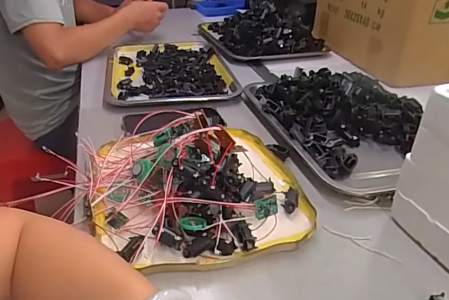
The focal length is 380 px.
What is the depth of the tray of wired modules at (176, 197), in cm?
44.9
